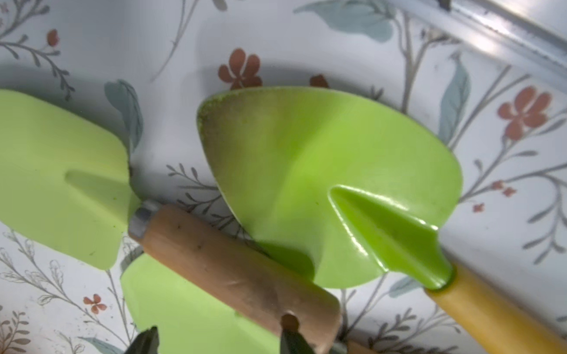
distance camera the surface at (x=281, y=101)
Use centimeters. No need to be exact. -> Approximately 11 cm.
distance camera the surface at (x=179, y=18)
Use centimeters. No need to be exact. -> Approximately 10 cm.
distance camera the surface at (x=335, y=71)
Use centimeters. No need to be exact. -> Approximately 11 cm.
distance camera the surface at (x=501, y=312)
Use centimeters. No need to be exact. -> Approximately 13 cm.
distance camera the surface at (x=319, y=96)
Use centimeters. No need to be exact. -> Approximately 11 cm.
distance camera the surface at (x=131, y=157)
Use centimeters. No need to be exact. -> Approximately 12 cm.
